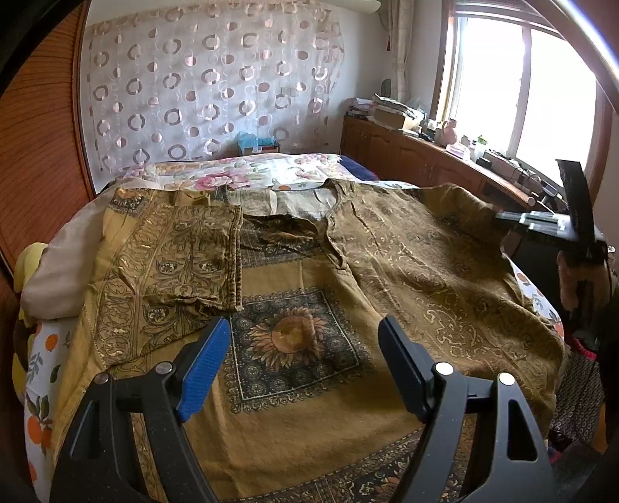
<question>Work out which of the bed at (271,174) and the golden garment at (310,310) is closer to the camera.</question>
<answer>golden garment</answer>
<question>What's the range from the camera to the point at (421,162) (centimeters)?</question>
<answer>138.8</answer>
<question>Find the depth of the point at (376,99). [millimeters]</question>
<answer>1512</answer>
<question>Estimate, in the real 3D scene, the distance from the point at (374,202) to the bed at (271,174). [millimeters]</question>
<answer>858</answer>
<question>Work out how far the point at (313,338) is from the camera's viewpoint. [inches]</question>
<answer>6.8</answer>
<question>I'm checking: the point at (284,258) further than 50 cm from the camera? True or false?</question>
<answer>False</answer>
